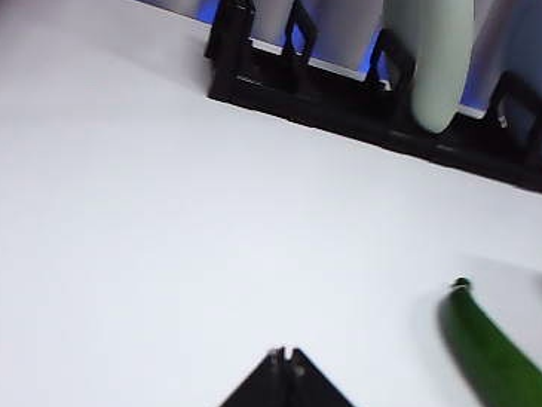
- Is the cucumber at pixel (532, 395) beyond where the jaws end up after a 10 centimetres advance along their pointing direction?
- Yes.
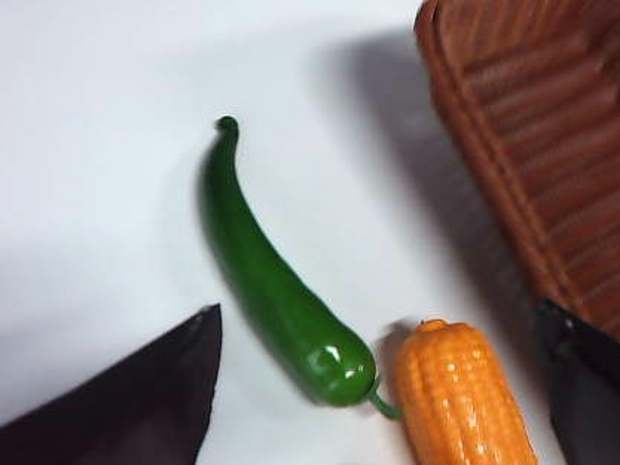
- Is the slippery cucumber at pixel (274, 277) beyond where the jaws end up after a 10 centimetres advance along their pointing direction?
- Yes.
